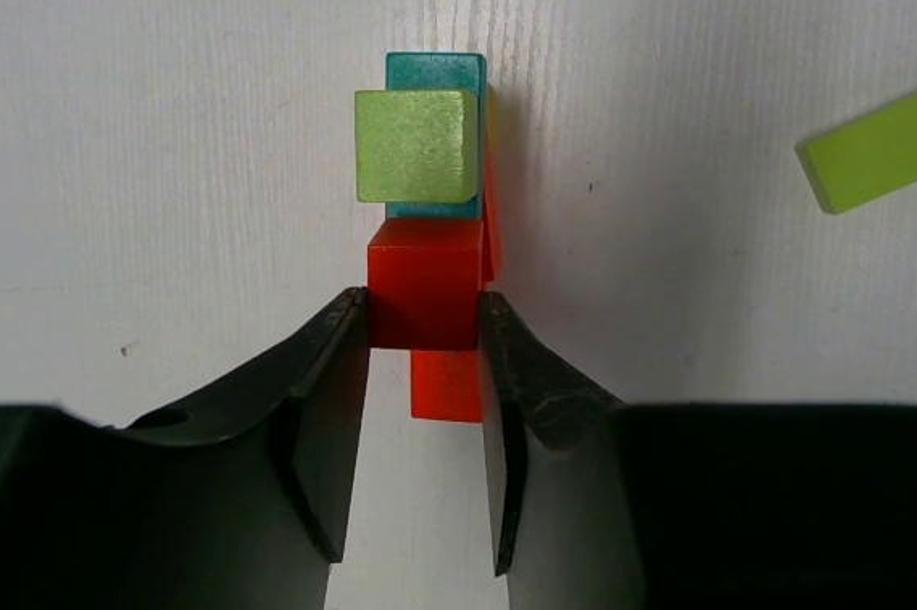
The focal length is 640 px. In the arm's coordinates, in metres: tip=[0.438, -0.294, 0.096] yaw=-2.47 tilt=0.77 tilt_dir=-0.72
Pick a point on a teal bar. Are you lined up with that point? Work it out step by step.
Teal bar: pixel (434, 73)
Where the gripper would land if lowered straight down: (422, 305)
Error right in the image ≈ -0.001 m
Error up in the image ≈ 0.056 m
Image right, in the arm's axes = (cos(yaw), sin(yaw)) = (cos(-2.47), sin(-2.47)) = (-0.783, -0.622)
Image up, in the arm's axes = (-sin(yaw), cos(yaw)) = (0.622, -0.783)
Move = error right * image right + error up * image up = -0.001 * (-0.783, -0.622) + 0.056 * (0.622, -0.783) = (0.036, -0.043) m
New position = tip + move = (0.438, -0.294) + (0.036, -0.043) = (0.474, -0.337) m
Distance to move = sqrt(0.036^2 + (-0.043)^2) = 0.056 m
Lined up (within 0.02 m)? 0.056 >= 0.02, so no
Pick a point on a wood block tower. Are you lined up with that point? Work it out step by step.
Wood block tower: pixel (434, 189)
Where the gripper would land if lowered straight down: (422, 305)
Error right in the image ≈ 0.004 m
Error up in the image ≈ 0.027 m
Image right, in the arm's axes = (cos(yaw), sin(yaw)) = (cos(-2.47), sin(-2.47)) = (-0.783, -0.622)
Image up, in the arm's axes = (-sin(yaw), cos(yaw)) = (0.622, -0.783)
Move = error right * image right + error up * image up = 0.004 * (-0.783, -0.622) + 0.027 * (0.622, -0.783) = (0.014, -0.024) m
New position = tip + move = (0.438, -0.294) + (0.014, -0.024) = (0.452, -0.318) m
Distance to move = sqrt(0.014^2 + (-0.024)^2) = 0.028 m
Lined up (within 0.02 m)? 0.028 >= 0.02, so no
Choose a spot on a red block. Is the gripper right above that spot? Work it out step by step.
Red block: pixel (426, 280)
Where the gripper would land if lowered straight down: (422, 305)
Error right in the image ≈ 0.001 m
Error up in the image ≈ 0.007 m
Image right, in the arm's axes = (cos(yaw), sin(yaw)) = (cos(-2.47), sin(-2.47)) = (-0.783, -0.622)
Image up, in the arm's axes = (-sin(yaw), cos(yaw)) = (0.622, -0.783)
Move = error right * image right + error up * image up = 0.001 * (-0.783, -0.622) + 0.007 * (0.622, -0.783) = (0.004, -0.006) m
New position = tip + move = (0.438, -0.294) + (0.004, -0.006) = (0.442, -0.300) m
Distance to move = sqrt(0.004^2 + (-0.006)^2) = 0.007 m
Lined up (within 0.02 m)? 0.007 < 0.02, so yes
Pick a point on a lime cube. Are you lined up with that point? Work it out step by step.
Lime cube: pixel (414, 145)
Where the gripper would land if lowered straight down: (422, 305)
Error right in the image ≈ -0.001 m
Error up in the image ≈ 0.038 m
Image right, in the arm's axes = (cos(yaw), sin(yaw)) = (cos(-2.47), sin(-2.47)) = (-0.783, -0.622)
Image up, in the arm's axes = (-sin(yaw), cos(yaw)) = (0.622, -0.783)
Move = error right * image right + error up * image up = -0.001 * (-0.783, -0.622) + 0.038 * (0.622, -0.783) = (0.024, -0.029) m
New position = tip + move = (0.438, -0.294) + (0.024, -0.029) = (0.462, -0.323) m
Distance to move = sqrt(0.024^2 + (-0.029)^2) = 0.038 m
Lined up (within 0.02 m)? 0.038 >= 0.02, so no
